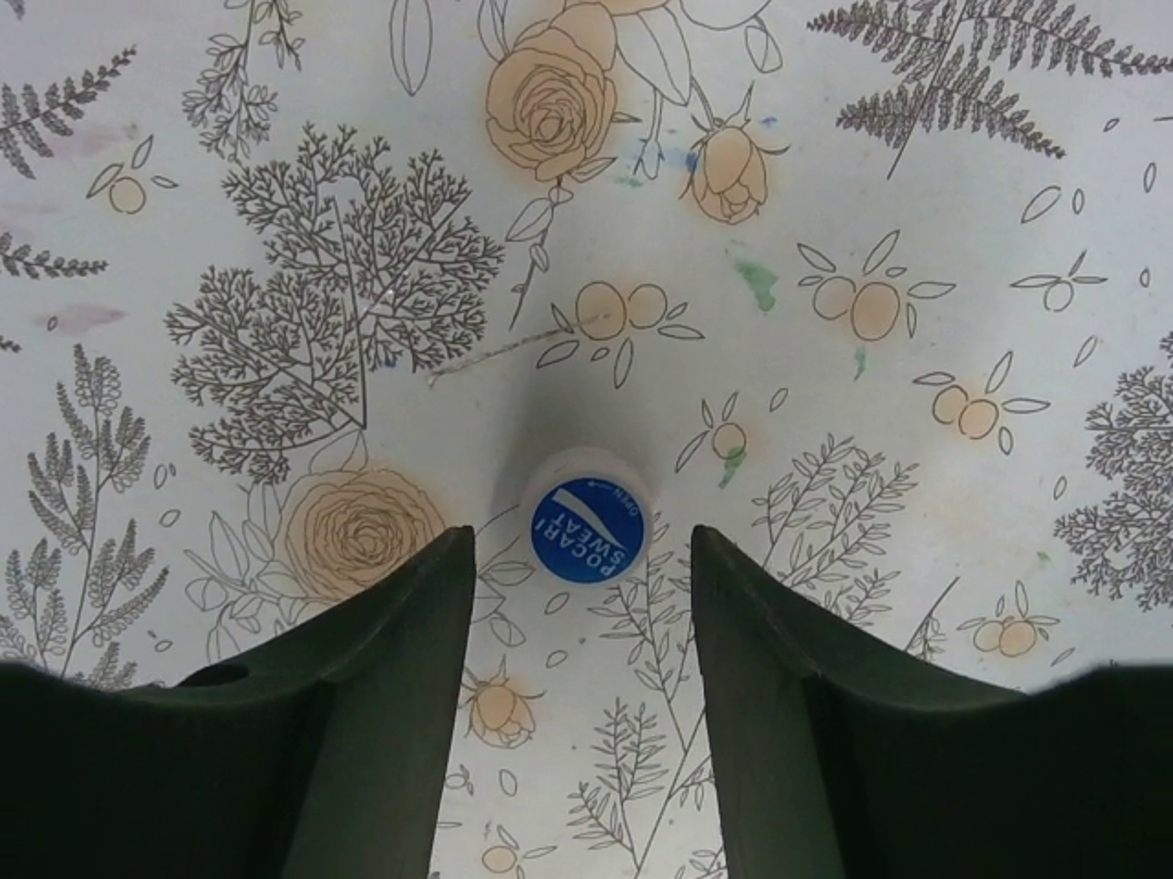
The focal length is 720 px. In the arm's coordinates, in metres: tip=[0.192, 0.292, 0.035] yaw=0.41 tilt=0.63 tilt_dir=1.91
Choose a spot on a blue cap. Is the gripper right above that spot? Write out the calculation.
Blue cap: pixel (589, 530)
Where the gripper would land: (579, 530)
Error right in the image ≈ 0.002 m
Error up in the image ≈ 0.000 m
Image right, in the arm's axes = (cos(yaw), sin(yaw)) = (cos(0.41), sin(0.41)) = (0.917, 0.399)
Image up, in the arm's axes = (-sin(yaw), cos(yaw)) = (-0.399, 0.917)
Move = error right × image right + error up × image up = 0.002 × (0.917, 0.399) + 0.000 × (-0.399, 0.917) = (0.002, 0.001) m
New position = tip + move = (0.192, 0.292) + (0.002, 0.001) = (0.194, 0.293) m
Distance to move = √(0.002² + 0.001²) = 0.002 m
Lined up (within 0.02 m)? 0.002 < 0.02, so yes
